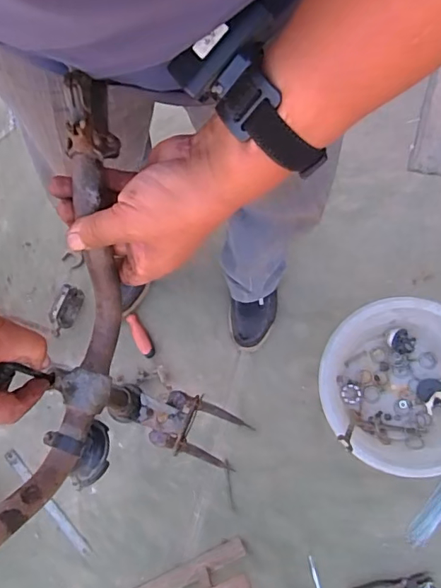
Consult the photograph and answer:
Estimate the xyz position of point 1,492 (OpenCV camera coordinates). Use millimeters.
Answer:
(-456, 414, 1027)

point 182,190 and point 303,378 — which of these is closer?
point 182,190

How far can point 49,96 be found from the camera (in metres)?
0.520

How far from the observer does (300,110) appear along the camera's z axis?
0.948ft

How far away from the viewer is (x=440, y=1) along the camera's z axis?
0.241m

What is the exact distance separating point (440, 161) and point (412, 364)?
1.641 feet

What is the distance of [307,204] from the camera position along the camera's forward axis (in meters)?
0.711

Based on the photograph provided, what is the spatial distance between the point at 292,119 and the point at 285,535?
2.991 feet

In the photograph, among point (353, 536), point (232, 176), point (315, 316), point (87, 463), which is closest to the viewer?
point (232, 176)

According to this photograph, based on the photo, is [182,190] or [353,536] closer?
[182,190]

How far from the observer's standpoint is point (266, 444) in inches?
41.21

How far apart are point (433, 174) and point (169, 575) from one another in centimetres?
106.1

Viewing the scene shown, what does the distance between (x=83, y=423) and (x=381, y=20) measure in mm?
334

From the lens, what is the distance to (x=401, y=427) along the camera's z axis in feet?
3.403

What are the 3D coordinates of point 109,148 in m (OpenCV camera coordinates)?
(-0.084, -0.110, 0.383)

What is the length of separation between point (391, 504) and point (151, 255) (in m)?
0.874

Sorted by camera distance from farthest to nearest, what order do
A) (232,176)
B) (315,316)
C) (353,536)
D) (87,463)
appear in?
(315,316) > (353,536) > (87,463) > (232,176)

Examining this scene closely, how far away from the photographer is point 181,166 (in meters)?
0.328

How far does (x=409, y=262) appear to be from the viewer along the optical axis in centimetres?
116.2

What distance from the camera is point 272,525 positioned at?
3.262 ft

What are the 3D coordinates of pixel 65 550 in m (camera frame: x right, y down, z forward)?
(-0.319, 0.528, 1.012)

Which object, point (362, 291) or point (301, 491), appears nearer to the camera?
point (301, 491)

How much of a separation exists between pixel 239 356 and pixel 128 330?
0.253 metres
